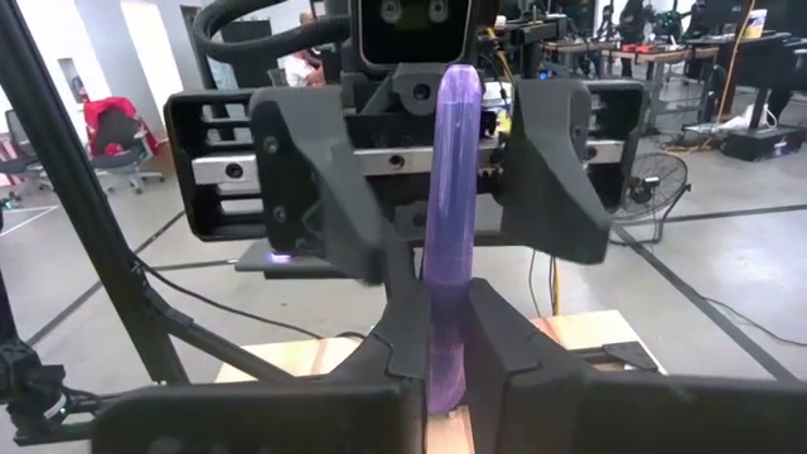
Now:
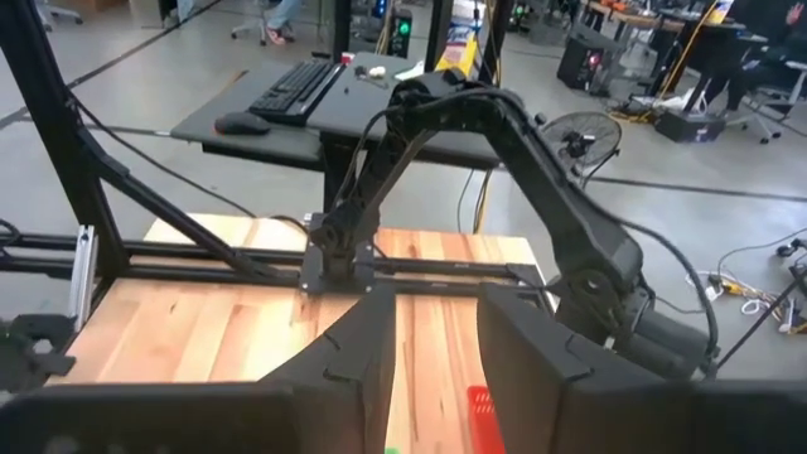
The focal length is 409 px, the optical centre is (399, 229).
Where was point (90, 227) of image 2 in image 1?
[162, 382]
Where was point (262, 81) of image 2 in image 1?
hidden
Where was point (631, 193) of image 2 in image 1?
[718, 226]
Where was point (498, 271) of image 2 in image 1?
[596, 357]
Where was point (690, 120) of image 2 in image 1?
[761, 136]
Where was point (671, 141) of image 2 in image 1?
[746, 162]
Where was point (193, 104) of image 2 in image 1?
hidden
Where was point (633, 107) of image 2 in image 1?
[690, 138]
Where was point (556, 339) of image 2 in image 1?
on the gripper
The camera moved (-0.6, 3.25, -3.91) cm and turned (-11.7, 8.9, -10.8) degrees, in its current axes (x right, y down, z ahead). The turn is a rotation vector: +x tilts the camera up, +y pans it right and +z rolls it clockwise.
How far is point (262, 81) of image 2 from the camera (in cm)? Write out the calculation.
In image 1: hidden, so can't triangulate
Depth ≈ 119.0 cm
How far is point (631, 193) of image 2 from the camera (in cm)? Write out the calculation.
In image 1: (718, 226)
Lens distortion: small
With the camera's turn undone = (718, 226) rotated by (11.7, -8.9, 10.8) degrees = (631, 196)
Shift in y = 196 − 193 = 3 px, too small to triangulate
Depth ≈ 298.7 cm
